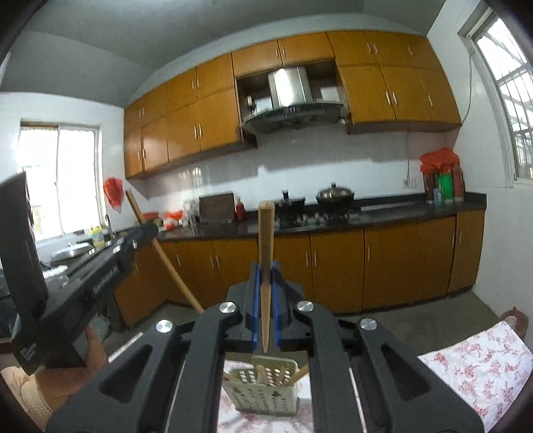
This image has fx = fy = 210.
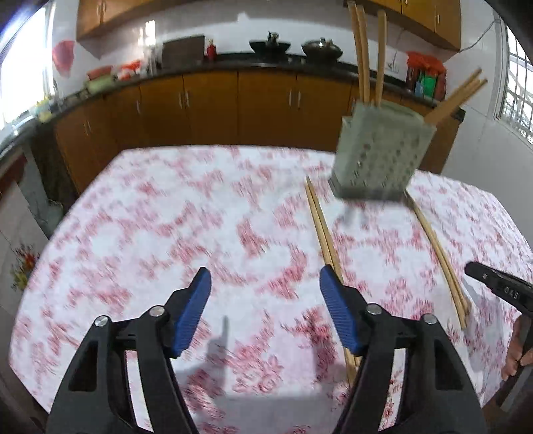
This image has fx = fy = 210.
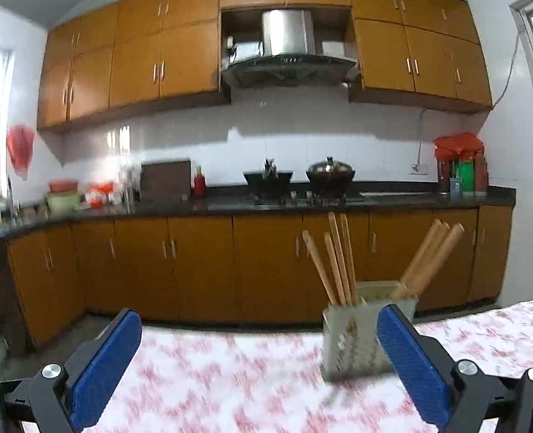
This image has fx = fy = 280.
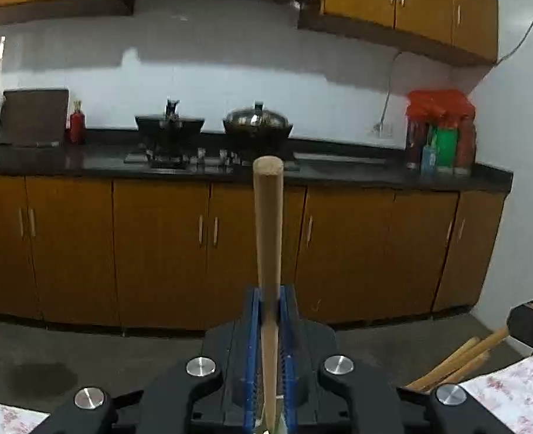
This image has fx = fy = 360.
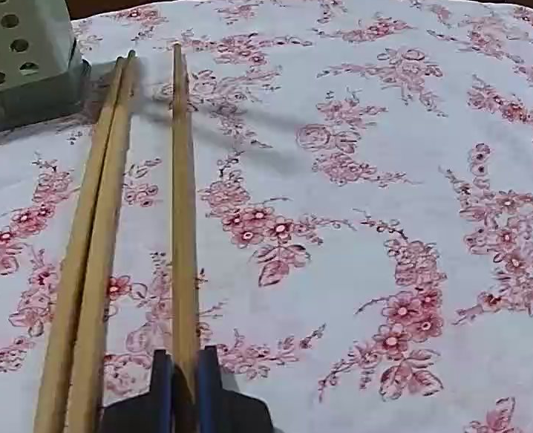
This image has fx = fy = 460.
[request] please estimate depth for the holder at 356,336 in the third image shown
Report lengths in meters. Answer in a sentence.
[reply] From the lens, the holder at 356,336 in the third image shown is about 0.37 meters away.
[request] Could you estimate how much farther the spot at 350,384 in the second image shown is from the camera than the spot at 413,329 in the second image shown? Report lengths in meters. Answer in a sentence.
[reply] The front-to-back separation from the spot at 413,329 in the second image shown back to the spot at 350,384 in the second image shown is 0.05 meters.
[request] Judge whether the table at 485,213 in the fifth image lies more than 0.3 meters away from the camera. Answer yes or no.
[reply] no
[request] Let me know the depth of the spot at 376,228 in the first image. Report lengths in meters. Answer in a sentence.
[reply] From where the picture was taken, the spot at 376,228 in the first image is about 1.25 meters away.
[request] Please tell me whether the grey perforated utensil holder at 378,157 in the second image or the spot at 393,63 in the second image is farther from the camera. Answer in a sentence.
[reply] Comparing the grey perforated utensil holder at 378,157 in the second image with the spot at 393,63 in the second image, the object at greater depth is the spot at 393,63 in the second image.
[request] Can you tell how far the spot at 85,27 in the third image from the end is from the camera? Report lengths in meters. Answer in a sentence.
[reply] In camera coordinates, the spot at 85,27 in the third image from the end has a depth of 1.59 meters.
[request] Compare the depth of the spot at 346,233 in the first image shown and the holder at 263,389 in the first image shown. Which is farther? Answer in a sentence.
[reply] Between the spot at 346,233 in the first image shown and the holder at 263,389 in the first image shown, the one lying at greater depth is the spot at 346,233 in the first image shown.
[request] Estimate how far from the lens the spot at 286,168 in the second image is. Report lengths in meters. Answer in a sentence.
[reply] The z-distance from the camera to the spot at 286,168 in the second image is 0.34 meters.
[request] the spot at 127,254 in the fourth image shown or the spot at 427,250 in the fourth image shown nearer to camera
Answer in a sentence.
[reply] When the spot at 127,254 in the fourth image shown and the spot at 427,250 in the fourth image shown are compared by distance to the camera, the closer is the spot at 127,254 in the fourth image shown.
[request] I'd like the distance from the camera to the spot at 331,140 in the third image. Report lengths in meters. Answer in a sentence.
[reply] Relative to the camera, the spot at 331,140 in the third image sits at a depth of 2.04 meters.
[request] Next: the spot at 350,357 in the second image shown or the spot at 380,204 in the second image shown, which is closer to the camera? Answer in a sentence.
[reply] Of the spot at 350,357 in the second image shown and the spot at 380,204 in the second image shown, the lower depth value goes to the spot at 350,357 in the second image shown.
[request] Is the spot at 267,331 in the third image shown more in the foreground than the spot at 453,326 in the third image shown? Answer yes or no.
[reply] no
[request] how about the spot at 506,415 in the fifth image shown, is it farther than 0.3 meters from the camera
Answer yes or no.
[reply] no
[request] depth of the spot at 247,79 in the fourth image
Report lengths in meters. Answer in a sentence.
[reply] The estimated depth of the spot at 247,79 in the fourth image from the camera is 1.83 meters.
